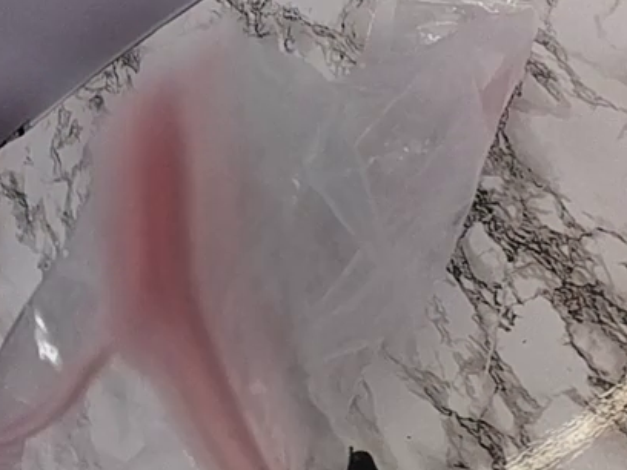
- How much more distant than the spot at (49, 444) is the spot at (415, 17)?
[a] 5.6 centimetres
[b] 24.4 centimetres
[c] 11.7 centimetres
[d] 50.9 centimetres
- a
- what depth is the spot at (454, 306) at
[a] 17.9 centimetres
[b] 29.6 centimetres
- b
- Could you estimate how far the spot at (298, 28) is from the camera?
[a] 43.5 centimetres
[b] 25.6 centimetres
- a
